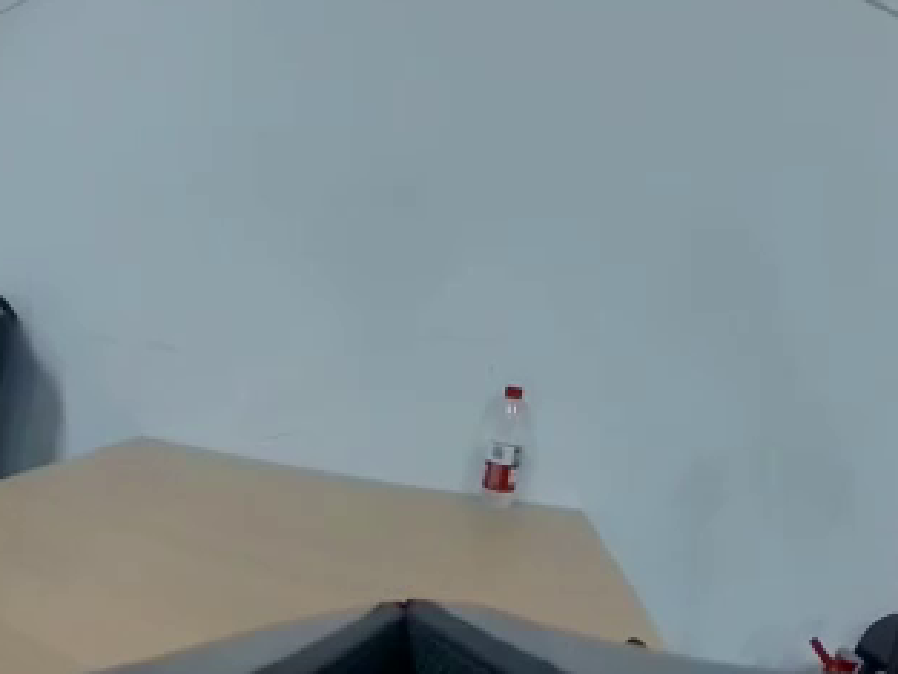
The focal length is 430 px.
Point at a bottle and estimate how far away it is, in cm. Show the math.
Location: (509, 440)
Edge pixels: (493, 502), (521, 388)
Span in pixels = sqrt((521 - 493)^2 + (502 - 388)^2) = 117 px
True span: about 21.7 cm
Distance from the camera = focal length * true span / span in pixels = 430 * 21.7 / 117 = 79.8 cm
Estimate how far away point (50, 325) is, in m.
0.954
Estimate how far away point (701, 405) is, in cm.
77.2
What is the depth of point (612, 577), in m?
0.564
